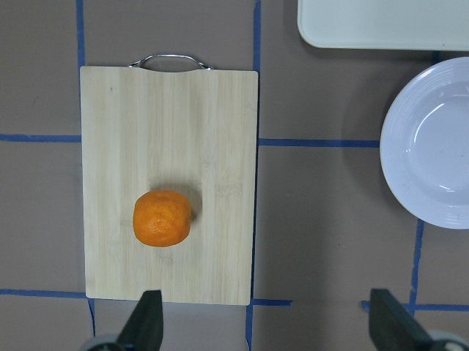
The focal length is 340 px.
[request] With 8 inches more along my pointing direction, would I still be short of the orange? Return a boolean.
[reply] True
[request] Exercise: find the lateral displacement from the fingertips to the orange. No need to be exact. Don't use digits.
[reply] Four inches to the left
[request] Where does the white round plate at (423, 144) sit laterally compared with the fingertips? No need to be exact. Don't use digits.
[reply] Ten inches to the right
[request] Check the wrist cam and decide if the hand goes up or down to aim at the white round plate.
[reply] Up
[request] What is the depth gap between the gripper fingertips and the white round plate, along the approach direction only? No need to be exact. Don't use digits.
[reply] Twelve inches
